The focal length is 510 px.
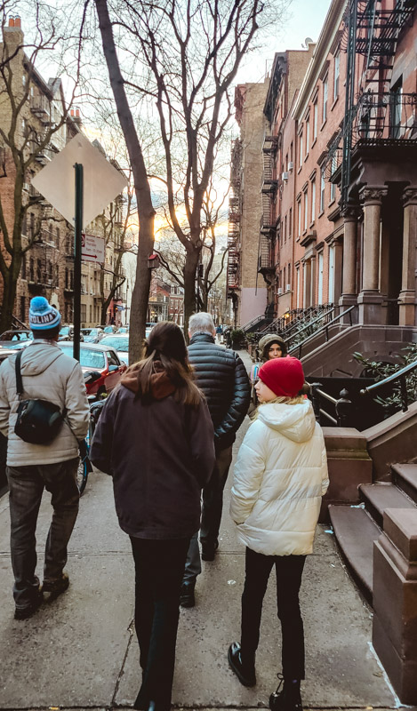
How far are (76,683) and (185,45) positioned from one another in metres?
13.8

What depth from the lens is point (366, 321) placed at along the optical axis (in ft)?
40.5

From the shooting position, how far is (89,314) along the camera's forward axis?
57.9 m

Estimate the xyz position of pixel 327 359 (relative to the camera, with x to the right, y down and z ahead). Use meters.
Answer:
(2.83, 0.10, 12.23)

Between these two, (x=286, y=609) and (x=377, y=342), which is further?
(x=377, y=342)

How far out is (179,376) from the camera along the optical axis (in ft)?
8.21

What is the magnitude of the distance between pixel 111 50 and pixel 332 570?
9.09m

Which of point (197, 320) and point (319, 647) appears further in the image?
point (197, 320)

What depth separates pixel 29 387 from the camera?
348 cm

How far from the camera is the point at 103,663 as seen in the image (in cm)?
303

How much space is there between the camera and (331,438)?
16.9 feet

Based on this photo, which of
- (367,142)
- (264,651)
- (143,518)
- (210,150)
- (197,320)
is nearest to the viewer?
(143,518)

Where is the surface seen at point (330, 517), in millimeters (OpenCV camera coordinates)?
(1176, 1567, 4965)

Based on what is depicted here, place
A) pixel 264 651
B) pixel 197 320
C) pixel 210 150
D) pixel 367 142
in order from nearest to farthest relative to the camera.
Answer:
pixel 264 651 → pixel 197 320 → pixel 367 142 → pixel 210 150

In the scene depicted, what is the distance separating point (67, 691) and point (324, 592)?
1952 millimetres

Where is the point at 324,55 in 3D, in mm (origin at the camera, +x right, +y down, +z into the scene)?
(4752, -12336, 21141)

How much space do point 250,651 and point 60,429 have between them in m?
1.81

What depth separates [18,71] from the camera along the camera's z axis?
3778 centimetres

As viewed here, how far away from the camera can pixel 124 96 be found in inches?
363

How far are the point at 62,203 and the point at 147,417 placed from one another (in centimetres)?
340

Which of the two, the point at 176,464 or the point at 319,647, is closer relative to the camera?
the point at 176,464

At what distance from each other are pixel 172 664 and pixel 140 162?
8771 mm

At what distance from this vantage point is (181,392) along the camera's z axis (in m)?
2.49
